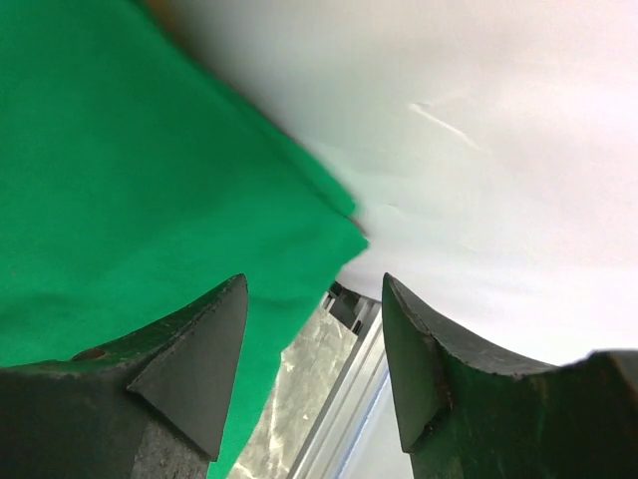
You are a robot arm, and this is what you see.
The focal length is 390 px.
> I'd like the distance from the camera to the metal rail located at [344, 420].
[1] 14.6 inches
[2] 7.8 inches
1
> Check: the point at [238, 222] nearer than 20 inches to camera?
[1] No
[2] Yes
2
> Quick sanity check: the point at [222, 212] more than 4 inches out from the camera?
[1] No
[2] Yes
2
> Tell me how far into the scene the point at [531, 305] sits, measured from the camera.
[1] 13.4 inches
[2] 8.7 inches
2
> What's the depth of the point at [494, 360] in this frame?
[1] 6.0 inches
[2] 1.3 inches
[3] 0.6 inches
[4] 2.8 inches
4
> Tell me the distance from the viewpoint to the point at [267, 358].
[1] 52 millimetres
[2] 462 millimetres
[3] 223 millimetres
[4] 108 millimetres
3
